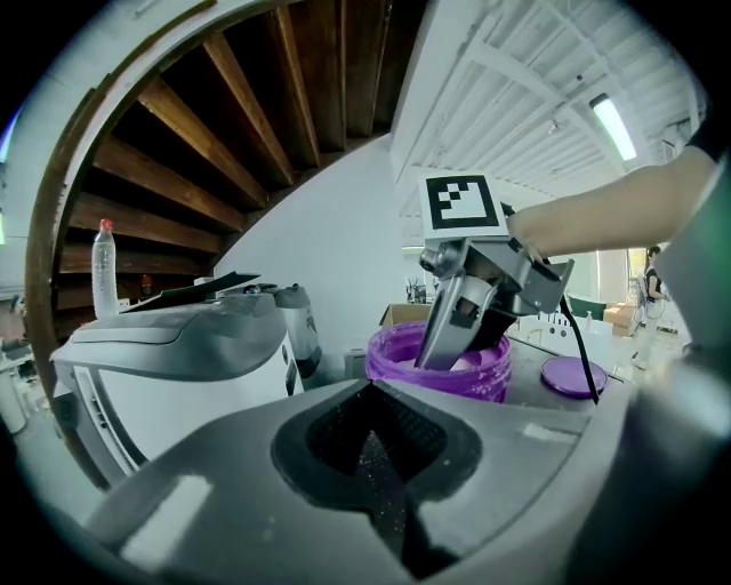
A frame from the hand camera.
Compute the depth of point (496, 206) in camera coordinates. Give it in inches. 4.2 inches
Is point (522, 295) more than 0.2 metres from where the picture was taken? nope
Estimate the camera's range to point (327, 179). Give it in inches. 49.8 inches
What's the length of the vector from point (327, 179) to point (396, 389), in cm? 158.2 centimetres
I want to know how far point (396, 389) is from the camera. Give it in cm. 9.3 centimetres
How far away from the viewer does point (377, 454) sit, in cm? 19.3 centimetres
